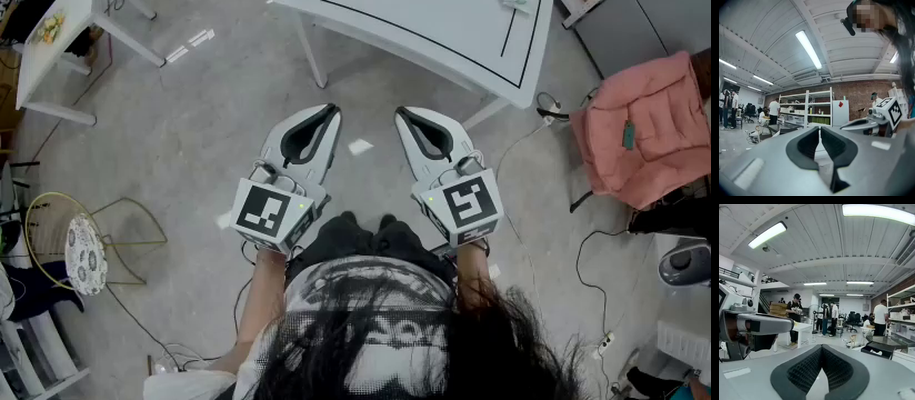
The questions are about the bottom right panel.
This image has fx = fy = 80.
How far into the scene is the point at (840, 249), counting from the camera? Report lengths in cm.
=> 210 cm, roughly.
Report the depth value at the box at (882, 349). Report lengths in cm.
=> It's about 49 cm away.
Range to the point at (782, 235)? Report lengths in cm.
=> That's 168 cm.
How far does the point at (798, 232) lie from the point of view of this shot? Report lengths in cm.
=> Maybe 160 cm.
